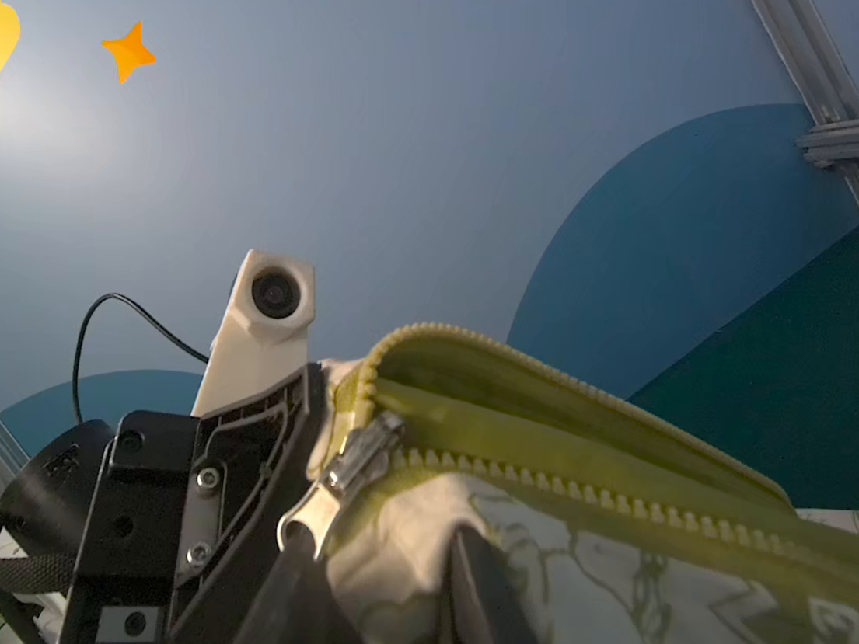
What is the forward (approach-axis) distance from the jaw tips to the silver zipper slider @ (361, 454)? 1.4 cm.
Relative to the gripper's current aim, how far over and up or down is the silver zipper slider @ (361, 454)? Left 0.1 cm, then up 1.0 cm.
